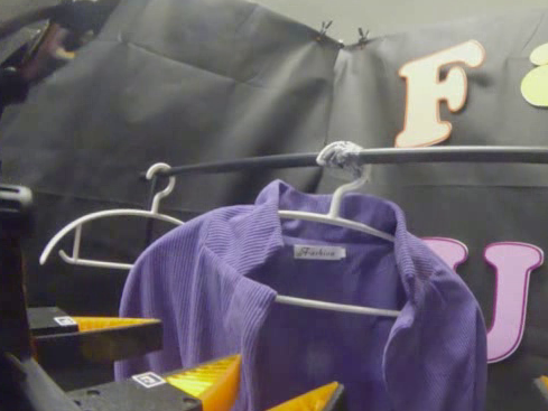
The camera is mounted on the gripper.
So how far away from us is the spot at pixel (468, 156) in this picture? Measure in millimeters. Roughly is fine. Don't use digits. three hundred six millimetres
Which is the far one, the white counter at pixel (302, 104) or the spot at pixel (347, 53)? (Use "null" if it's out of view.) null
